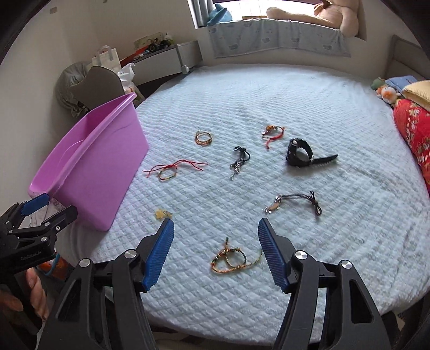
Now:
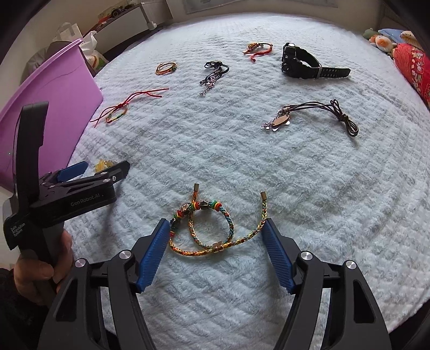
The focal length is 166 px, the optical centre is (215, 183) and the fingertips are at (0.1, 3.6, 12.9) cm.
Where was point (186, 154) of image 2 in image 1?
[221, 220]
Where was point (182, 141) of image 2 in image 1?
[219, 212]
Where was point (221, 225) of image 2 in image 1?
[238, 259]
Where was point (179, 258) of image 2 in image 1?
[215, 273]
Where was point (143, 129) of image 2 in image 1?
[193, 196]
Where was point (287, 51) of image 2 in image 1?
[291, 145]
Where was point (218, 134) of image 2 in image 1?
[239, 211]
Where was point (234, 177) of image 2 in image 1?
[245, 237]
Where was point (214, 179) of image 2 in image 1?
[235, 237]
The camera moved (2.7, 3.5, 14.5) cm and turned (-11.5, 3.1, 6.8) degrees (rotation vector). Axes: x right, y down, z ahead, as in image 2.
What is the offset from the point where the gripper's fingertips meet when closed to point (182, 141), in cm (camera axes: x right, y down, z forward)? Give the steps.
In image 1: (219, 212)
Lens distortion: too large to triangulate
Estimated depth ≈ 16.7 cm
Right of the camera ≈ -3.5 cm
Down from the camera ≈ -4.4 cm
From the fingertips = (right, down, depth) - fingertips = (-3.5, -4.4, 16.7) - (0.1, 3.6, 12.9) = (-3.6, -8.0, 3.8) cm
Would closing now pinch that exact spot? no
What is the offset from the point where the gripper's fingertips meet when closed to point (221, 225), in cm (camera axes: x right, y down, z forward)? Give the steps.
In image 1: (238, 259)
Lens distortion: too large to triangulate
Estimated depth ≈ 12.1 cm
Right of the camera ≈ 0.5 cm
Down from the camera ≈ 3.2 cm
From the fingertips = (right, down, depth) - fingertips = (0.5, 3.2, 12.1) - (0.1, 3.6, 12.9) = (0.4, -0.4, -0.8) cm
Would closing now pinch that exact spot? yes
